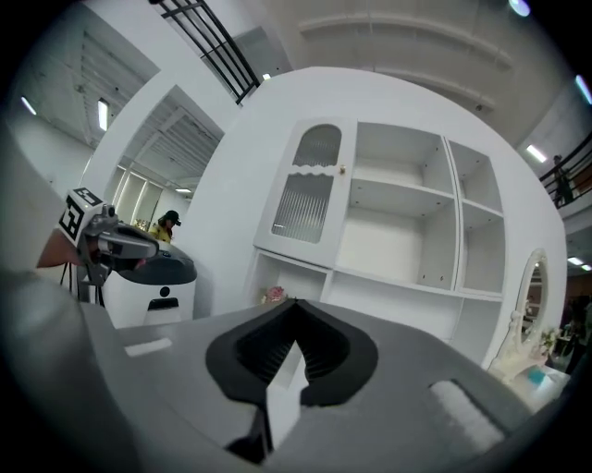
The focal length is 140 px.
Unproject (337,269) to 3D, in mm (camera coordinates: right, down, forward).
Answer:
(121, 105, 399)

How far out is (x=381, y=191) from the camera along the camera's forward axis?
456mm

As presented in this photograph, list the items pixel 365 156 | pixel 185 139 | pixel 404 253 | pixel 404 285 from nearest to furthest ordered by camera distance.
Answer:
pixel 404 285 < pixel 404 253 < pixel 365 156 < pixel 185 139

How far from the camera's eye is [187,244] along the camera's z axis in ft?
3.44

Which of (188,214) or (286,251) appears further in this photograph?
(188,214)

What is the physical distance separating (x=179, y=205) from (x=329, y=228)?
6.78 meters

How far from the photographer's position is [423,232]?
51.1 cm

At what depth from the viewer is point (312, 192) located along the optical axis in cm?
46.6

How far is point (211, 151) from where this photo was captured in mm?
1955

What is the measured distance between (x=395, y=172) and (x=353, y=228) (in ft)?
1.28

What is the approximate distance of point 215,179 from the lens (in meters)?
1.09

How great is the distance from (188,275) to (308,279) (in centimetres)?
62.8

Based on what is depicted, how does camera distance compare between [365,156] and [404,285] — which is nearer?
[404,285]

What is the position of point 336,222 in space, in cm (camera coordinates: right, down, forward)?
(12.1, -3.6, 41.2)

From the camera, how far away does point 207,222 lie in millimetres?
997

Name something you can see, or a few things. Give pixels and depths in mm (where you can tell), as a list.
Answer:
- white cabinet [393, 282]: 344 mm
- dark lid [166, 270]

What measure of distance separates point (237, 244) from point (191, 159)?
9.166ft

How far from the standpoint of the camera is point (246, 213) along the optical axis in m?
0.86
